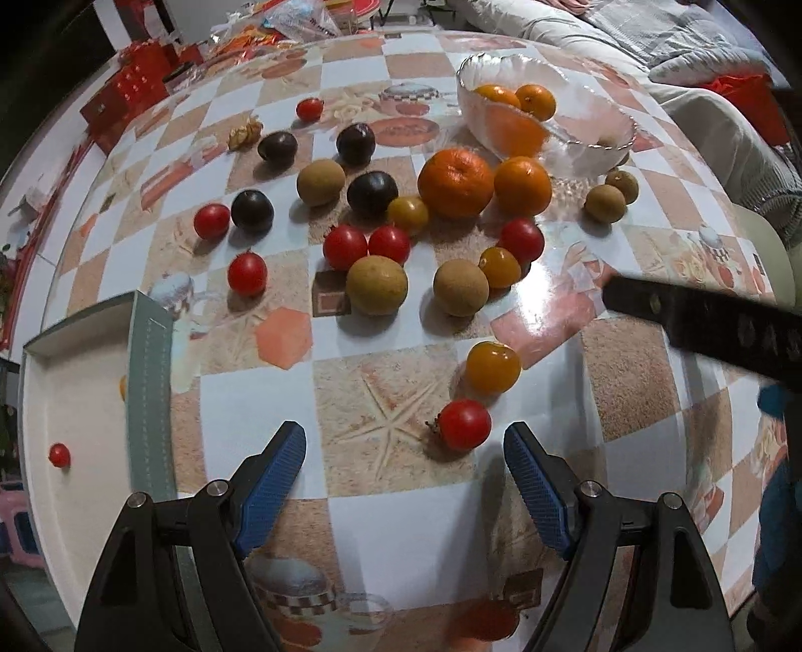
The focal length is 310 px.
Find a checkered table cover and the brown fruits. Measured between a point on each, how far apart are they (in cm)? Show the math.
Checkered table cover: at (401, 542), depth ≈ 11.5 cm
Brown fruits: at (377, 285), depth ≈ 12.5 cm
Difference across the image ≈ 11.1 cm
Depth difference = 12.5 − 11.5 = 1.0 cm
Total distance = √(difference across the image² + depth difference²) = √(11.1² + 1.0²) = 11.1 cm
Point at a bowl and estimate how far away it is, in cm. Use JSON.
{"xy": [592, 146], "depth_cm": 11.8}
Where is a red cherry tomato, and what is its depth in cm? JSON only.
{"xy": [464, 424], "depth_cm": 11.3}
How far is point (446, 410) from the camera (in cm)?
11.7
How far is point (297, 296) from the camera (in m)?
0.148
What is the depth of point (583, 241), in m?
0.155
